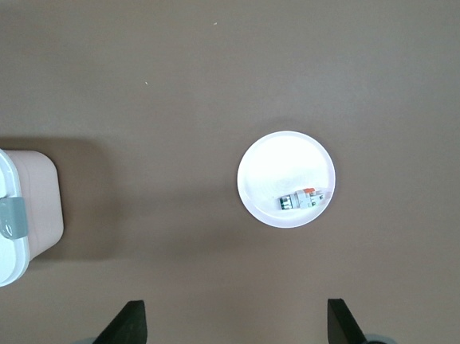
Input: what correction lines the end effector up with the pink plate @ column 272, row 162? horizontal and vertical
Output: Slide 0.044 meters to the right and 0.066 meters up.
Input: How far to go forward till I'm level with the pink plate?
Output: Still 0.432 meters.
